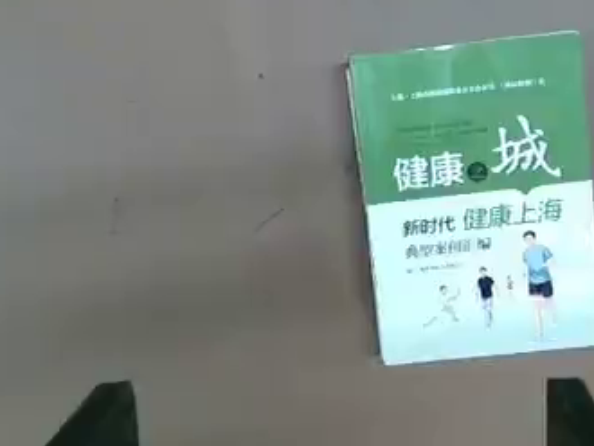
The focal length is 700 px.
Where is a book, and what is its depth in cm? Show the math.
Position in the image: (474, 141)
Endpoints: (463, 43), (492, 355)
Size in the image = sqrt((492 - 463)^2 + (355 - 43)^2) = 313 px
True size: about 24.0 cm
Distance = focal length * true size / size in the image = 700 * 24.0 / 313 = 53.7 cm
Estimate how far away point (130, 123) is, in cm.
56.5
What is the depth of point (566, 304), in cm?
53.5
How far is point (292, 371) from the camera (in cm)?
57.9
